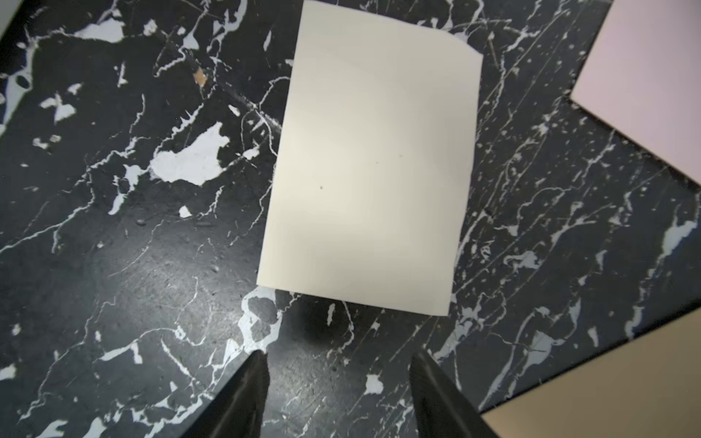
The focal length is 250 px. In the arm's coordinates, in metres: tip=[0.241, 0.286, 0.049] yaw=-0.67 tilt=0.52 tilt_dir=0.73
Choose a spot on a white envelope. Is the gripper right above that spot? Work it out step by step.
White envelope: at (368, 198)
Spot straight below the gripper: (334, 326)
Gap right in the image ~ 0.017 m
Gap up in the image ~ 0.065 m
Image right, in the arm's axes = (cos(yaw), sin(yaw)) = (cos(-0.67), sin(-0.67)) = (0.784, -0.621)
Image up, in the arm's axes = (-sin(yaw), cos(yaw)) = (0.621, 0.784)
Move = gap right * image right + gap up * image up = 0.017 * (0.784, -0.621) + 0.065 * (0.621, 0.784) = (0.054, 0.040) m
Goal = tip + move = (0.241, 0.286) + (0.054, 0.040) = (0.295, 0.326) m
Distance to move = sqrt(0.054**2 + 0.040**2) = 0.067 m
Lined up (within 0.02 m)? 0.067 >= 0.02, so no
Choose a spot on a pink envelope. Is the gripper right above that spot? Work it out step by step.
Pink envelope: at (626, 93)
Spot straight below the gripper: (334, 326)
Gap right in the image ~ 0.176 m
Gap up in the image ~ 0.128 m
Image right, in the arm's axes = (cos(yaw), sin(yaw)) = (cos(-0.67), sin(-0.67)) = (0.784, -0.621)
Image up, in the arm's axes = (-sin(yaw), cos(yaw)) = (0.621, 0.784)
Move = gap right * image right + gap up * image up = 0.176 * (0.784, -0.621) + 0.128 * (0.621, 0.784) = (0.217, -0.009) m
Goal = tip + move = (0.241, 0.286) + (0.217, -0.009) = (0.458, 0.277) m
Distance to move = sqrt(0.217**2 + (-0.009)**2) = 0.217 m
Lined up (within 0.02 m)? 0.217 >= 0.02, so no
